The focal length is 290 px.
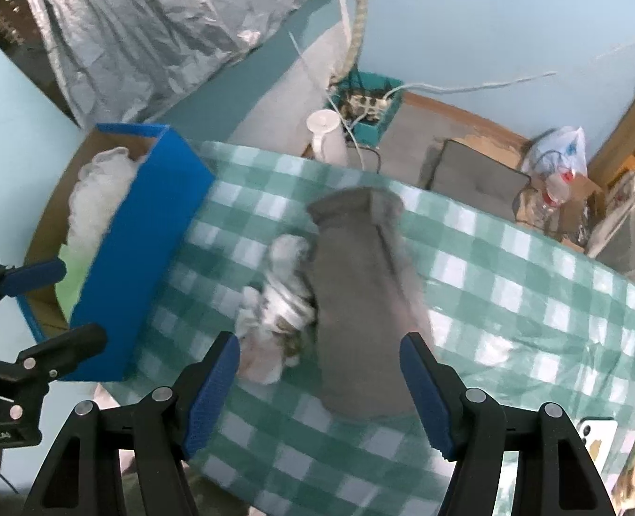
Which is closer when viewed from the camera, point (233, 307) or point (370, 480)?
point (370, 480)

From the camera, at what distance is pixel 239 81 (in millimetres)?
684

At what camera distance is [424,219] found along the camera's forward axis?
28.5 cm

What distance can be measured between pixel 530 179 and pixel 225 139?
3.055ft

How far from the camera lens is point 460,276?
26.0cm

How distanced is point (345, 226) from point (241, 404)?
0.203 m

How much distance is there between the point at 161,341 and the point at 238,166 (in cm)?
24.0

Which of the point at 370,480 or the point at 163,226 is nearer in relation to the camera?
the point at 370,480

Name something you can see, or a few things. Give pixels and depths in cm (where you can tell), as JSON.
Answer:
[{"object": "folded grey towel", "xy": [360, 307], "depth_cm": 23.2}, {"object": "phone", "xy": [597, 434]}, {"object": "crumpled white patterned cloth", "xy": [281, 297], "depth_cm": 24.7}, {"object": "blue cardboard box", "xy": [140, 260], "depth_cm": 28.2}]

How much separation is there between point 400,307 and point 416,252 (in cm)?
7.0

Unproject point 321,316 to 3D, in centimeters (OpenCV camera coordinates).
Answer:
(0.3, 4.9, 24.2)

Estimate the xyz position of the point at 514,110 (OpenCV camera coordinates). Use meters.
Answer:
(0.817, -0.624, 0.886)

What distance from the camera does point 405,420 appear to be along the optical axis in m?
0.228

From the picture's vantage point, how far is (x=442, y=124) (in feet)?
3.737

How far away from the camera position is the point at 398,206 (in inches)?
9.87

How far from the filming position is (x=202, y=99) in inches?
24.13

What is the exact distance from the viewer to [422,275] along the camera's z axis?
26.9cm
